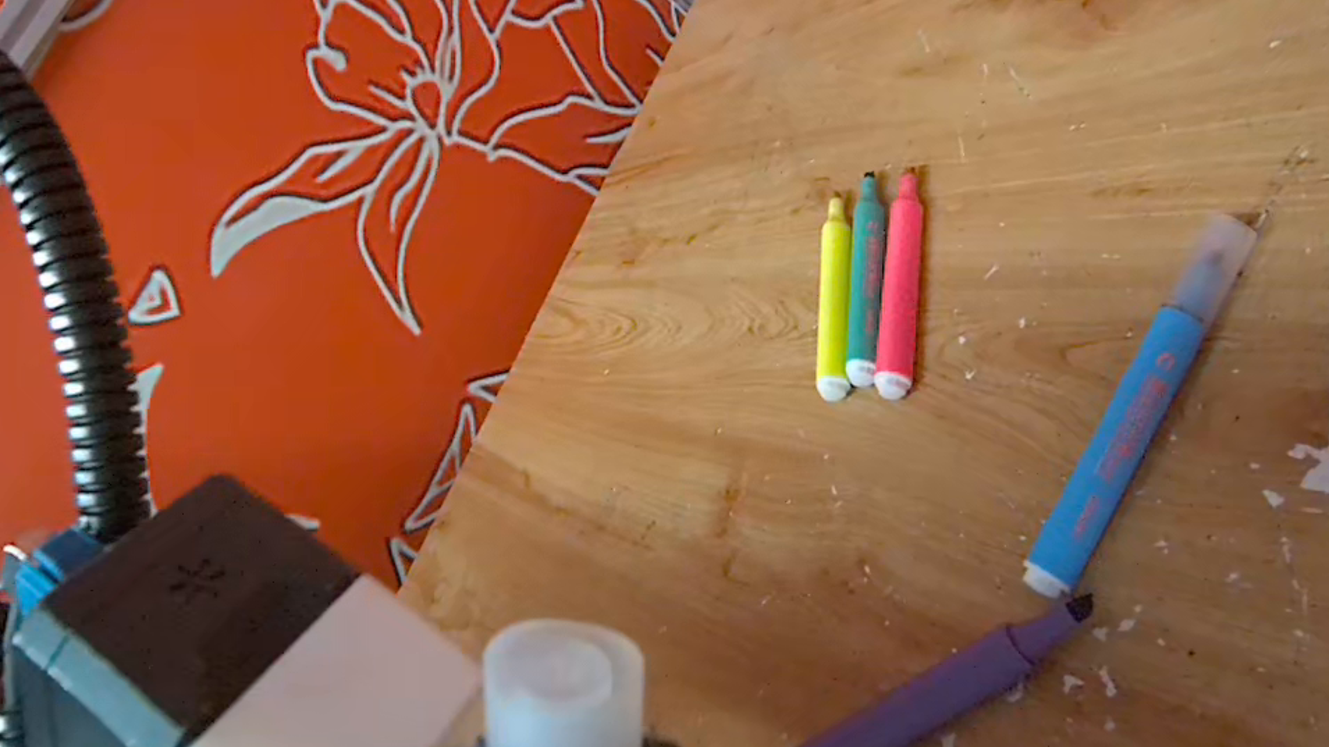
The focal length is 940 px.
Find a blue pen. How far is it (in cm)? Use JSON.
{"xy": [1147, 387], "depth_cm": 30.6}
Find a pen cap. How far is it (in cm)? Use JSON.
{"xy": [1222, 255], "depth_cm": 31.3}
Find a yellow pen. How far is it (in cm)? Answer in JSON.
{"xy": [832, 231], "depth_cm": 48.5}
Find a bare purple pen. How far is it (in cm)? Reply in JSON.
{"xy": [990, 665], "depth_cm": 30.2}
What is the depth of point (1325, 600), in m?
0.249
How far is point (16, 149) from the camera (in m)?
0.131
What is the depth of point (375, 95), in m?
0.771
